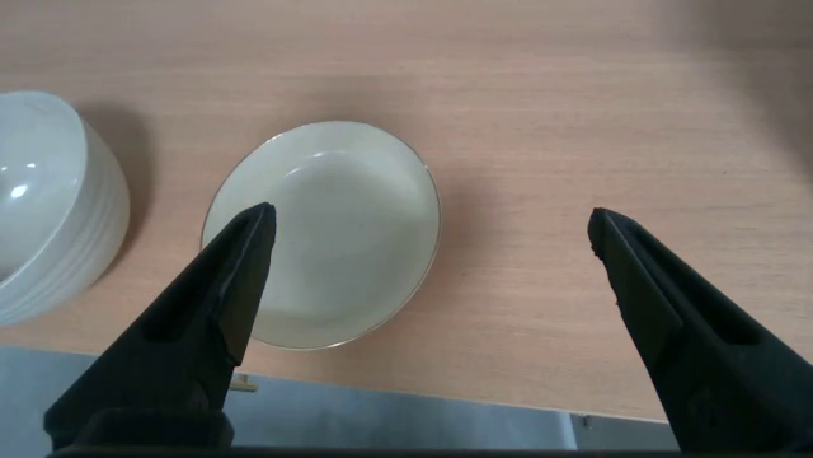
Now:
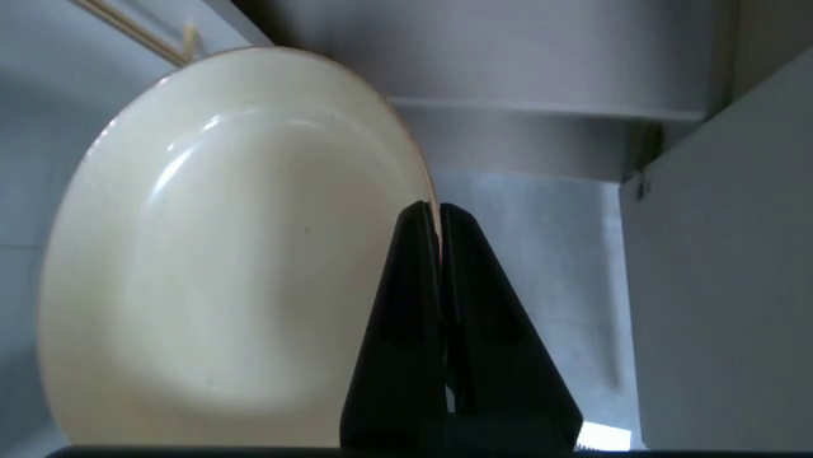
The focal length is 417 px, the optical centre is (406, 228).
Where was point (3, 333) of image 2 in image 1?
out of view
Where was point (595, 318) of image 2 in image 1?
out of view
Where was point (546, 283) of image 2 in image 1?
out of view
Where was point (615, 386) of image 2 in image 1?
out of view
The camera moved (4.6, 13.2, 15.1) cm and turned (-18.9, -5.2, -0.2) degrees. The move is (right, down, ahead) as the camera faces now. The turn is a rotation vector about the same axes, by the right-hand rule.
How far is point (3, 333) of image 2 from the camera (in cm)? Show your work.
Match in image 1: out of view, so can't triangulate
Estimated depth ≈ 55.8 cm
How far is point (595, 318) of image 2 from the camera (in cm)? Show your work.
Match in image 1: out of view, so can't triangulate
Estimated depth ≈ 70.6 cm
